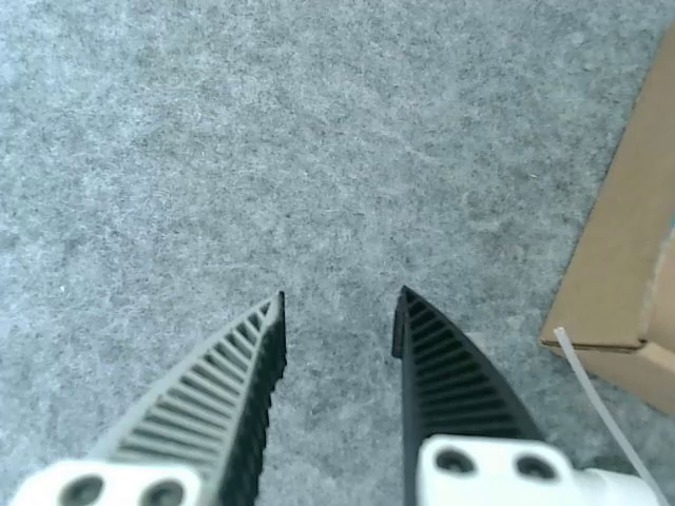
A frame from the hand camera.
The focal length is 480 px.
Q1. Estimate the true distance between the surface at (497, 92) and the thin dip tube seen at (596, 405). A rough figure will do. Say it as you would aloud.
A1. One hundred thirteen millimetres

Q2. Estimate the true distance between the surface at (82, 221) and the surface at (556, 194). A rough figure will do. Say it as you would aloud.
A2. One hundred sixty-two millimetres

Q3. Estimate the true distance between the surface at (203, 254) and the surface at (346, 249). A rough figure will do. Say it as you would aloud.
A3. Forty-eight millimetres

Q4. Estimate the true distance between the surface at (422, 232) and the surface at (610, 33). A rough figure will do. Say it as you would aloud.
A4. One hundred four millimetres

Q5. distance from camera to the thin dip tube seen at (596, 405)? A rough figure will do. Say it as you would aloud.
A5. One hundred fifty-nine millimetres

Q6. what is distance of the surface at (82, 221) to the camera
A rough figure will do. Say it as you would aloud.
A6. One hundred fifty-six millimetres

